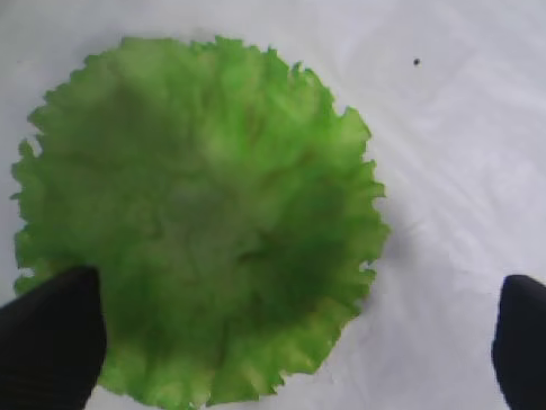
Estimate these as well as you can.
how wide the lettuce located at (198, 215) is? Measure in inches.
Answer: The lettuce located at (198, 215): about 4.5 inches.
